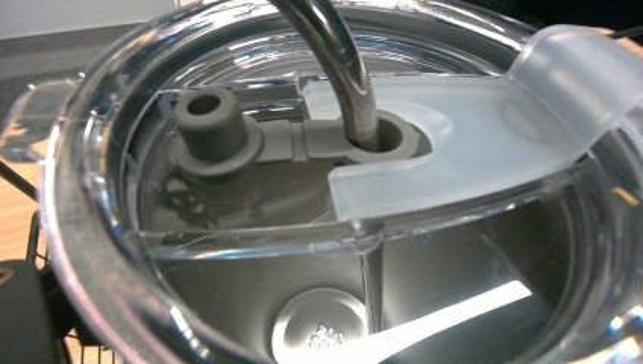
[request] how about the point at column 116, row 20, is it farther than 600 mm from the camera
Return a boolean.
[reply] true
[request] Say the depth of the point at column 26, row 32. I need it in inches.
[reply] 51 in
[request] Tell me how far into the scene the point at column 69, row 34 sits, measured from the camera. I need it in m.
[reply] 1.34 m
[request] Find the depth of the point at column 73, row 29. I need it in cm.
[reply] 133 cm
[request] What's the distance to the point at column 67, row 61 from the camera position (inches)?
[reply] 51 in
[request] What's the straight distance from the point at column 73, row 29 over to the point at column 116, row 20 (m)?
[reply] 0.17 m
